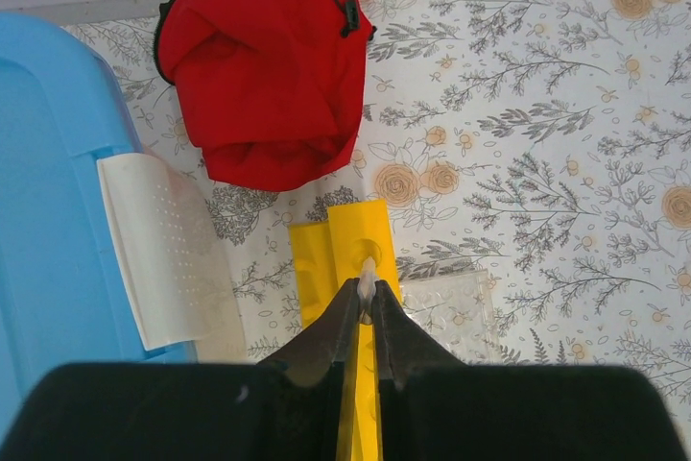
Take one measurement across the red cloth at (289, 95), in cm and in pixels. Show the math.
Actual size ≈ 14.6 cm
Endpoints: (178, 95), (362, 95)
Apparent size = 362 - 178 = 184 px
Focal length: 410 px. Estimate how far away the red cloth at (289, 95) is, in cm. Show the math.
Depth = focal length × actual size / apparent size = 410 × 14.6 / 184 = 32.5 cm
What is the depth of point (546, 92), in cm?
37.8
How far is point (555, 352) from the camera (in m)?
0.35
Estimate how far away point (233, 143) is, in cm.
31.8
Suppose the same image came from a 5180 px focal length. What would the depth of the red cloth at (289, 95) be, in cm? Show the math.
Depth = focal length × actual size / apparent size = 5180 × 14.6 / 184 = 411.0 cm
